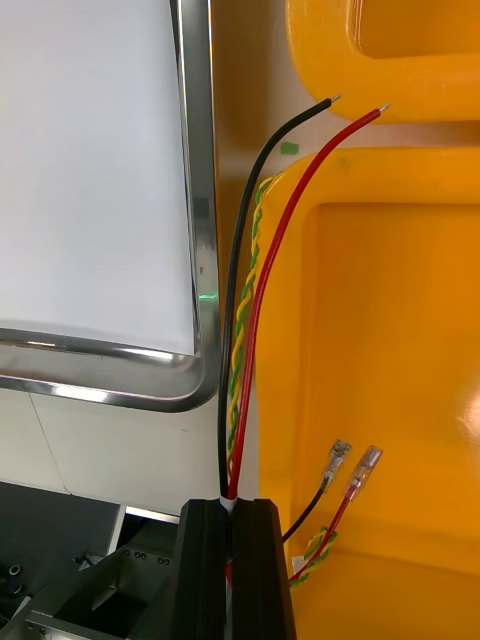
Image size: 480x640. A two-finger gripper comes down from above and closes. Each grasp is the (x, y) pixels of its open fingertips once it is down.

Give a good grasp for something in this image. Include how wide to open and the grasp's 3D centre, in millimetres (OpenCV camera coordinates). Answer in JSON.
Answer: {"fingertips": [[335, 479], [369, 491]], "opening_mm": 23, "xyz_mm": [78, 107, 253]}

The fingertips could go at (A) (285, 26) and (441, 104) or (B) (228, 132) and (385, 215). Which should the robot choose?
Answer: B

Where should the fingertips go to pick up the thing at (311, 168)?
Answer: [[232, 157], [365, 223]]

